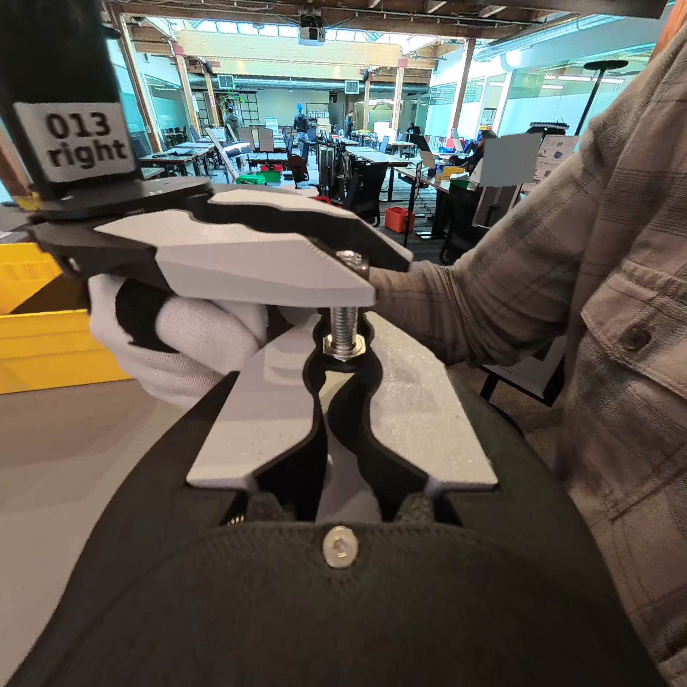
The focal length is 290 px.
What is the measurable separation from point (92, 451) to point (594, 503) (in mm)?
394

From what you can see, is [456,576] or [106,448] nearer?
[456,576]

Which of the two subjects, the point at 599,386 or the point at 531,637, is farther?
the point at 599,386

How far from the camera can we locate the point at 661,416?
5.61 inches

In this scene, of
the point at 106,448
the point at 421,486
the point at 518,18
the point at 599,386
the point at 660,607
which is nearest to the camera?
the point at 421,486

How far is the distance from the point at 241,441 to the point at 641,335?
0.232m

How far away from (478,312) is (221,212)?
0.798 feet

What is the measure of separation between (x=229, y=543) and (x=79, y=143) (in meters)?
0.177

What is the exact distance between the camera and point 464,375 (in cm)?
137.6

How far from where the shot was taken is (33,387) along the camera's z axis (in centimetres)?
32.5

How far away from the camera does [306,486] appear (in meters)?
0.240

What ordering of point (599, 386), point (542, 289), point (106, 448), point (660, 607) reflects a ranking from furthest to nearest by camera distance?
point (106, 448) → point (542, 289) → point (599, 386) → point (660, 607)

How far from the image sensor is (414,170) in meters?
4.283

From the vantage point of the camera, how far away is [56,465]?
260 mm

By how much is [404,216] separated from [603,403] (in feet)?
15.373

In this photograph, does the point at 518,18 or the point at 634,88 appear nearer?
the point at 634,88

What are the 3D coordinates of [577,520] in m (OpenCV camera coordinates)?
(0.045, 0.034, 0.057)

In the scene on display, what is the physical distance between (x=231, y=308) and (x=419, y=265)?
0.783ft

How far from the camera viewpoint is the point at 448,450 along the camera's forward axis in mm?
69

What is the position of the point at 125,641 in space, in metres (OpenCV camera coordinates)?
(-0.029, 0.040, 0.040)

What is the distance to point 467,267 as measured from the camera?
0.283 metres

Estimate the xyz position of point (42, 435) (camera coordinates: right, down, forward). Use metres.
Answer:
(-0.292, 0.089, 0.284)

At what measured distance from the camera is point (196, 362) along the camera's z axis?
11.9 centimetres
